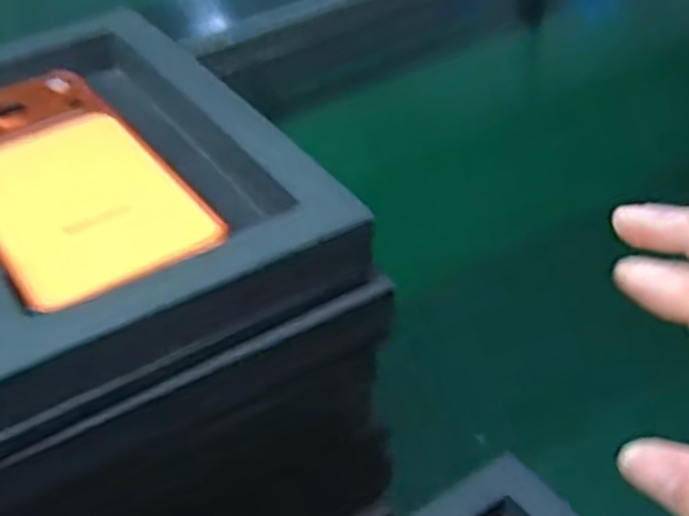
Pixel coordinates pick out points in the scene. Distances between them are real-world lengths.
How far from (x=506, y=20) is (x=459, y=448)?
3.274 feet

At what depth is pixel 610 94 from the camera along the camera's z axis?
1.63 m

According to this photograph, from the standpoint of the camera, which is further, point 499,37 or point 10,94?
point 499,37

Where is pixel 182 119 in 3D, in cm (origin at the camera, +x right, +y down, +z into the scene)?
(-7.5, -6.5, 38.4)

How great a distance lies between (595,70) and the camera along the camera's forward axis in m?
1.93

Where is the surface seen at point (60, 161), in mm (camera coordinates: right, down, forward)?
(-118, -40, 340)

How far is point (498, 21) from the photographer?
198.1 centimetres

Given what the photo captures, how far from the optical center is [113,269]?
29.0 centimetres

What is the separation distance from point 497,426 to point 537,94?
79.8 cm

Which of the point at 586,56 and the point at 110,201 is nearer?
the point at 110,201

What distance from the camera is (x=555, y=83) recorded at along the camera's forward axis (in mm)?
1988

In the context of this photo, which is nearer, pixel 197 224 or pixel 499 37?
pixel 197 224

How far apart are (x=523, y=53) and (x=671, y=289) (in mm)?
1841

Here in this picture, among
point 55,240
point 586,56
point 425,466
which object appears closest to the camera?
point 55,240

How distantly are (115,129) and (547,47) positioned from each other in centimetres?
176.6

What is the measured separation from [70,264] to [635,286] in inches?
7.42

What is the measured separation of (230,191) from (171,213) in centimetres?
3.7

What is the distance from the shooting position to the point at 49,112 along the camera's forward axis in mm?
372

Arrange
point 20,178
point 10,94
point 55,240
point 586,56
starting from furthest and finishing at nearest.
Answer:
point 586,56, point 10,94, point 20,178, point 55,240

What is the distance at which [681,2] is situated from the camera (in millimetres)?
1739

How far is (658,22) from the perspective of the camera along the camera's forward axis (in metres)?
1.83

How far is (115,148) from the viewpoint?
0.35 metres

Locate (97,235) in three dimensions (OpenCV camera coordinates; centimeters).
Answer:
(-9.2, -0.8, 30.3)
